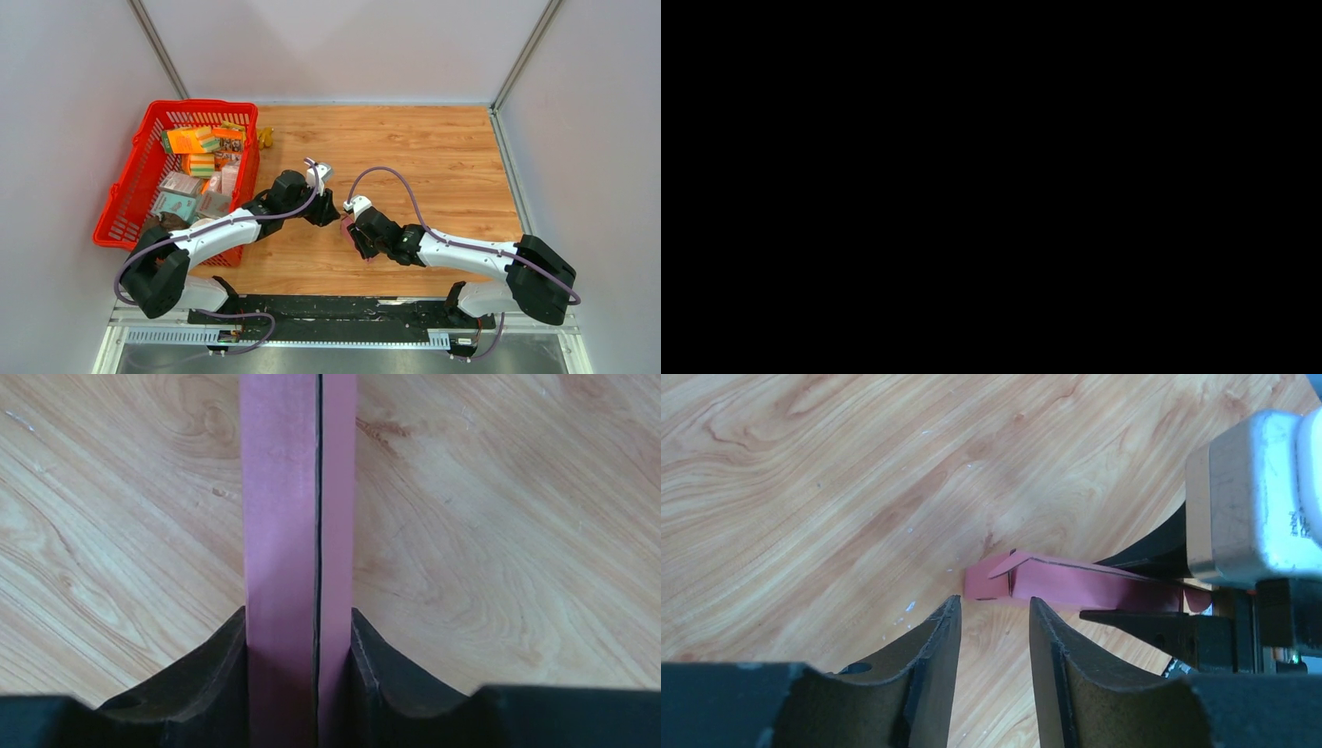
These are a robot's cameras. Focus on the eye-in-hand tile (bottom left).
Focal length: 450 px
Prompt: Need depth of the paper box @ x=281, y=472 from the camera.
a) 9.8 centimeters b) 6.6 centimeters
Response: a)

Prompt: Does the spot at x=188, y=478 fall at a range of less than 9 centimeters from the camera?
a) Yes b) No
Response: b)

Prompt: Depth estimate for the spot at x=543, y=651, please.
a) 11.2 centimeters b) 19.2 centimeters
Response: b)

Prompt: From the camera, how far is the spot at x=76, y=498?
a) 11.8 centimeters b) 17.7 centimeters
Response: b)

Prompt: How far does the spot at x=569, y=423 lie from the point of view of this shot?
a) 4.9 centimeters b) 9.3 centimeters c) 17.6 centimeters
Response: c)

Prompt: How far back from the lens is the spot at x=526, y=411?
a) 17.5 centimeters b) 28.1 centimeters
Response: a)

